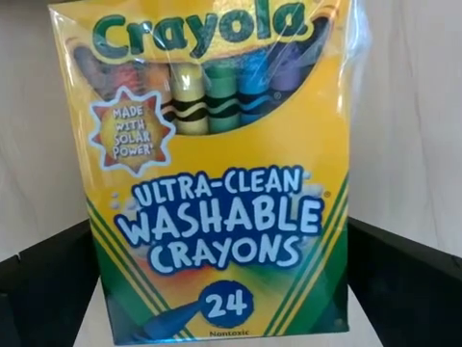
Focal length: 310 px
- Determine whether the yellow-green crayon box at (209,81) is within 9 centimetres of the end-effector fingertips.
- Yes
